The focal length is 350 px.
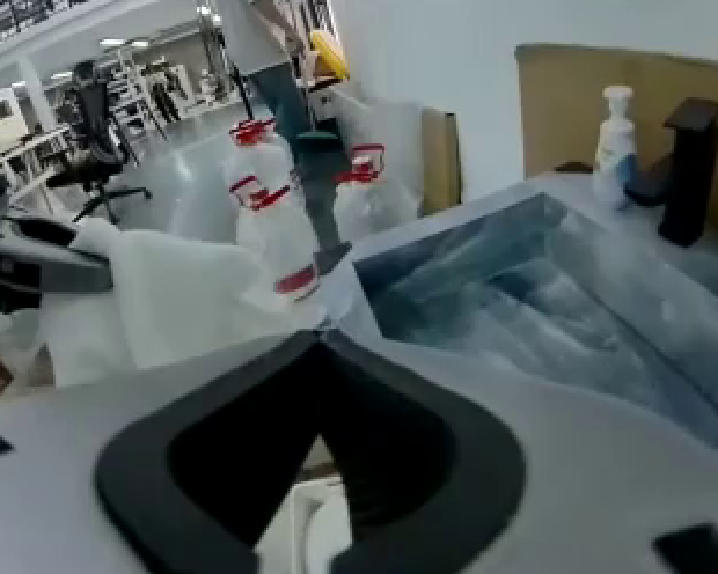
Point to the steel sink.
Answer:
(591,322)

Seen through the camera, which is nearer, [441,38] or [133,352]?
[133,352]

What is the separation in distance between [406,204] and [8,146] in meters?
2.72

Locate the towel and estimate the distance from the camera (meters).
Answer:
(179,295), 0.240 meters

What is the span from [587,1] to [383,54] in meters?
1.16

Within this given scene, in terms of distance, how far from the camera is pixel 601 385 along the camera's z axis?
0.43 metres

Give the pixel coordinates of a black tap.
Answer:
(689,170)

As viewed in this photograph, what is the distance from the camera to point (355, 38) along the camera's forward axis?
1.61 meters

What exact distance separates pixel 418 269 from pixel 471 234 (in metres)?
0.10

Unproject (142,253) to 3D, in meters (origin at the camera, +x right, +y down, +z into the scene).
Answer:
(-0.157, -0.016, 0.231)

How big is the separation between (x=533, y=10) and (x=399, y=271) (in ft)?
1.90

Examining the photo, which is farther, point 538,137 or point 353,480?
point 538,137

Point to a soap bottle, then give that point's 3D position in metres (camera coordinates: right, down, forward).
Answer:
[614, 142], at (0.353, -0.166, 0.397)

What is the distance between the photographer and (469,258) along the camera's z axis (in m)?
0.58

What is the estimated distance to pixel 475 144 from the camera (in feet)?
3.26

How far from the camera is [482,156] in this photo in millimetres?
980

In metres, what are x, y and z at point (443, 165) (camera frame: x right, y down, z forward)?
(0.308, -0.413, 1.178)

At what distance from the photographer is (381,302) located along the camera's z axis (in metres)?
0.58

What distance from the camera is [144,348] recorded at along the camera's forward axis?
0.24 metres

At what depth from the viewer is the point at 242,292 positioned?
0.835 feet

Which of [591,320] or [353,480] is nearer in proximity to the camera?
[353,480]
